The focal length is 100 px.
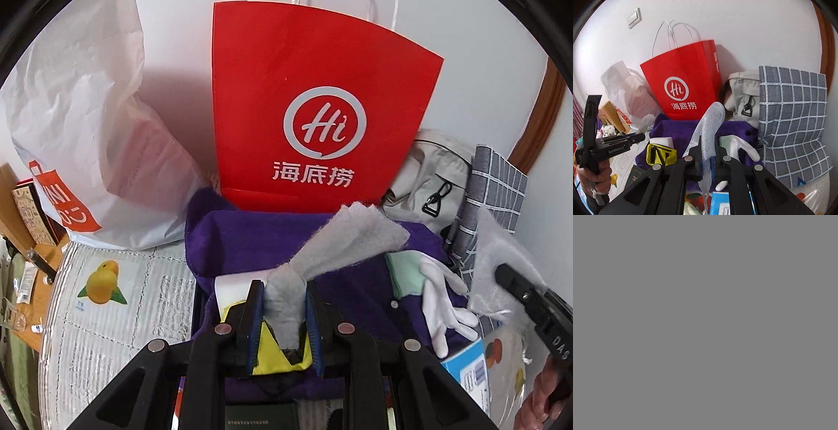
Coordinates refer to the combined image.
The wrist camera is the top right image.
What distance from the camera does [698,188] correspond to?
17.2 cm

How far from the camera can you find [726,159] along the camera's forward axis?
0.07 m

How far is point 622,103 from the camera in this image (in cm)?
27.7

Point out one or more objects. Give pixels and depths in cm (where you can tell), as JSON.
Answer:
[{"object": "white mesh net pouch", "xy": [710, 122]}, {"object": "beige bag", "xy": [745, 92], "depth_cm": 26.5}, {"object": "yellow pouch", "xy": [660, 154], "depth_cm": 26.4}, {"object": "grey checked cushion", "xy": [793, 116], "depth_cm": 18.7}]

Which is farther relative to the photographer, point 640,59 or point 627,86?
point 640,59

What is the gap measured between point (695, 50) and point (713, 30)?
13.8 centimetres

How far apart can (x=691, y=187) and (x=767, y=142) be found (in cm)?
21.0

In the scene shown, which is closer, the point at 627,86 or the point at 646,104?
the point at 627,86

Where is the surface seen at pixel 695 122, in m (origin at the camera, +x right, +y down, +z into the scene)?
(-0.040, 0.035, 0.343)

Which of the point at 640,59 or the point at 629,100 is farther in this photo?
the point at 640,59

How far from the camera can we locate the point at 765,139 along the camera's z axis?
0.22 m

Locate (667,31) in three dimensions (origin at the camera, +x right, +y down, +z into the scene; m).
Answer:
(-0.150, -0.302, 0.269)

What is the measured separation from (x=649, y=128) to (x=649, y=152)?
0.521 ft

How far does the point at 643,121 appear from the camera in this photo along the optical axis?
19.4 centimetres

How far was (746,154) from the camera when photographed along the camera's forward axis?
224 mm

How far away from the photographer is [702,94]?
0.29m

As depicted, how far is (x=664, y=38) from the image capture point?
11.40 inches

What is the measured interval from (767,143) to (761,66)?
18.4cm
